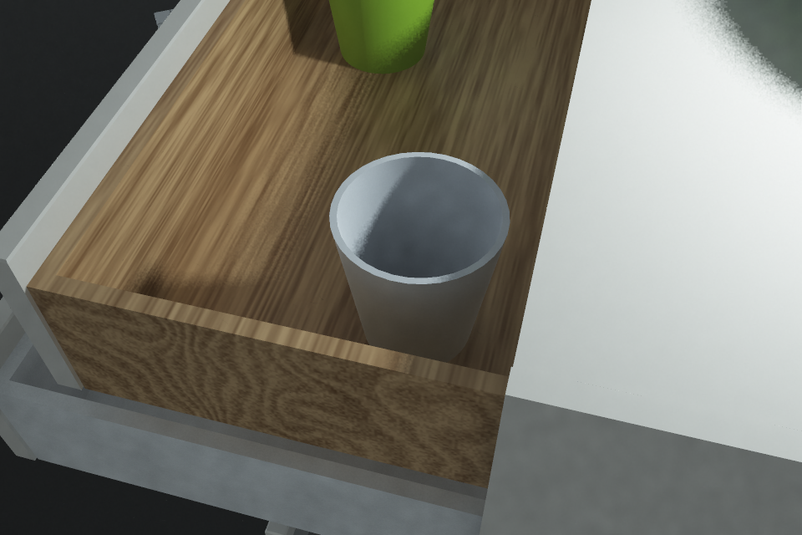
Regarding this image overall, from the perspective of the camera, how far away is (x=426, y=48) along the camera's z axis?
0.529 m

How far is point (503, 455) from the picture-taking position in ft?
0.912

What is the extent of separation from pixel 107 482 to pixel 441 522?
1224 millimetres

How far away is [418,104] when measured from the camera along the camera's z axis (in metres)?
0.494

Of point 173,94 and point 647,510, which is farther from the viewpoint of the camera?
point 173,94

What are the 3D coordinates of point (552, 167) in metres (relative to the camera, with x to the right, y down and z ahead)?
(0.085, -0.056, 0.459)

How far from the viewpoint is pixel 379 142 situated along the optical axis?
0.472 metres

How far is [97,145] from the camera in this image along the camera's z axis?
342 mm

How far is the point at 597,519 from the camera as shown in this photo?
0.296 metres

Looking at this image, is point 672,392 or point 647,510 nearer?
point 672,392

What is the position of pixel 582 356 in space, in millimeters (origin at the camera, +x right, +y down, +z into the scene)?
(57, 28, 258)

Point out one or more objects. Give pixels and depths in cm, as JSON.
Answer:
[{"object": "cup", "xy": [420, 239], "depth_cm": 38.3}]

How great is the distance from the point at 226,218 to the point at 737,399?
0.911ft

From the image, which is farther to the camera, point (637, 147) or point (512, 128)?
point (512, 128)

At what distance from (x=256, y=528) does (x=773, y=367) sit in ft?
4.150

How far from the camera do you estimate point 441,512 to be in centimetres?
37.1

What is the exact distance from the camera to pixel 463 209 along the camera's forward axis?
0.362 meters

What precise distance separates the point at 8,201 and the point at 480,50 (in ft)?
5.461
